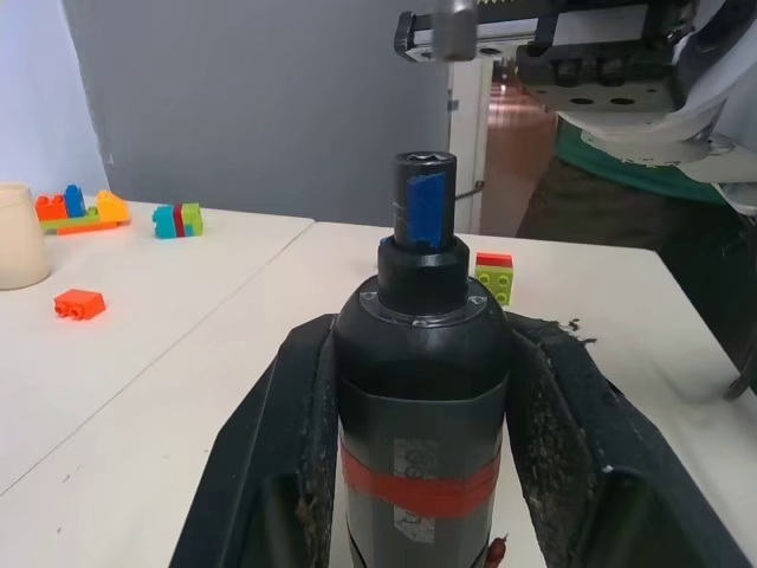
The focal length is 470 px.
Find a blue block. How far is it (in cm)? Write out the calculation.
Position in the image: (72, 195)
Edge pixels: (70, 184), (78, 217)
Span in pixels = √((78 − 70)² + (217 − 184)²) = 34 px
Real span ≈ 3.9 cm
Depth = focal length × real span ÷ span in pixels = 470 × 3.9 ÷ 34 = 53.9 cm
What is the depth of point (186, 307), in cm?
40.0
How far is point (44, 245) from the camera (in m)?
0.452
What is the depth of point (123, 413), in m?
0.281
